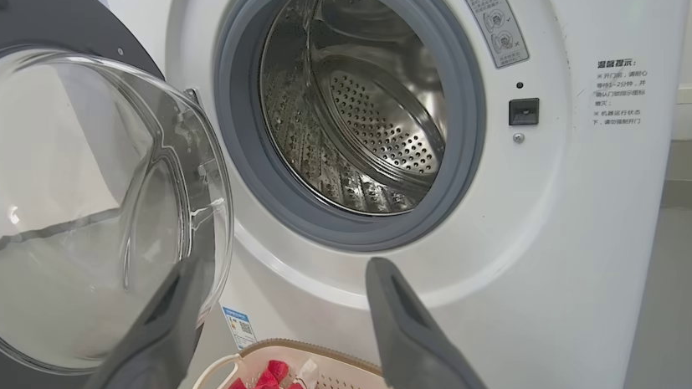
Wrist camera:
By my estimate, the blue label seen at (238, 324) is sixty-nine centimetres from the camera.
Point (490, 361) lies at roughly forty-six centimetres from the camera.
Between point (12, 79) and point (368, 243), the one more in the foreground is point (12, 79).
In this image, the depth of point (64, 217) is roughly twenty-seven centimetres.
The distance from the camera to point (454, 307) is forty-five centimetres.
The distance between the lens and point (2, 386) is twenty-two centimetres.
distance from point (12, 79) to the blue label seen at (238, 324) is roughly fifty-four centimetres
